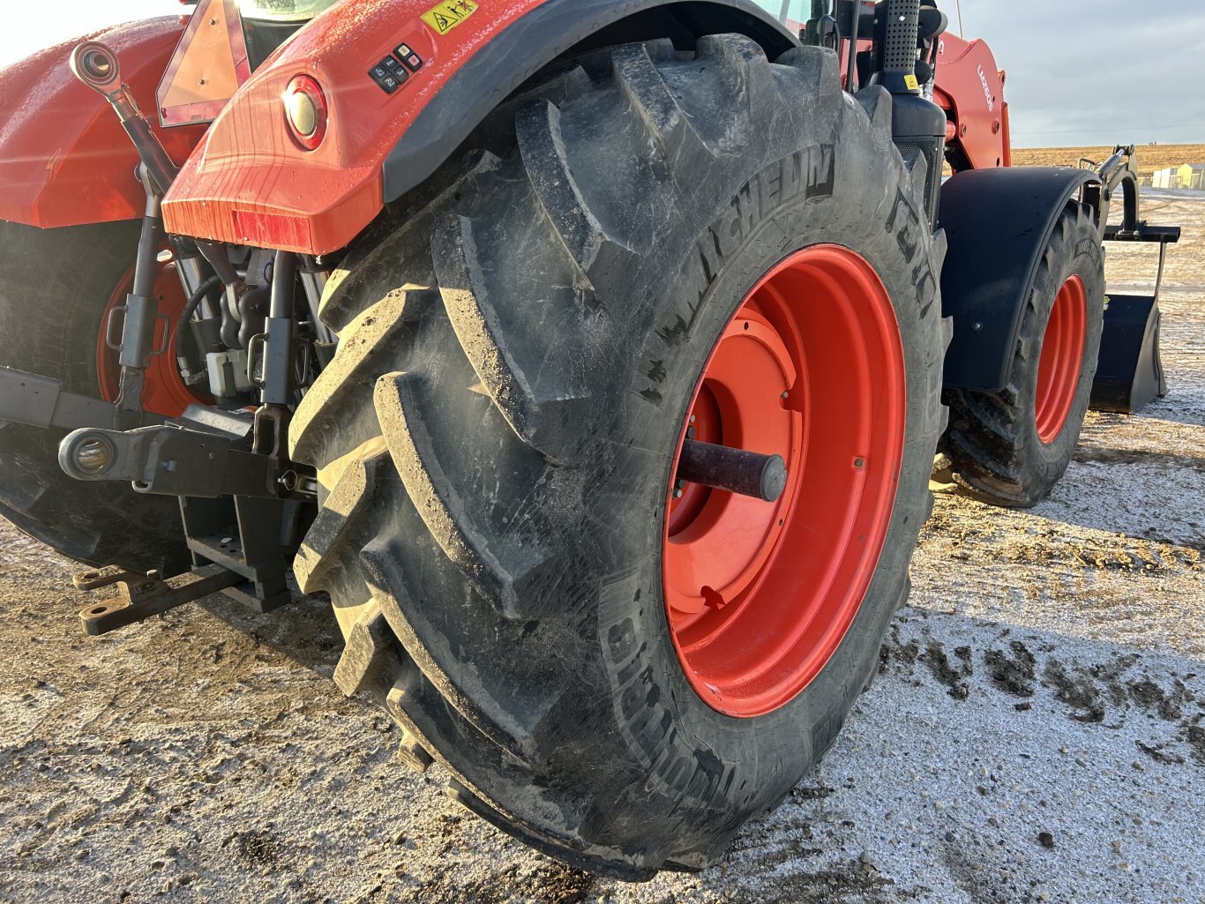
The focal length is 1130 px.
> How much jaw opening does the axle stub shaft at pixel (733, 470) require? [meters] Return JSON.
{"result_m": 0.1}
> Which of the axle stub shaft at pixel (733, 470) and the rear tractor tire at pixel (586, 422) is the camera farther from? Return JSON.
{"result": "axle stub shaft"}
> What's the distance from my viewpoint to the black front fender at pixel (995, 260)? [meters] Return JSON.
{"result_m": 4.2}
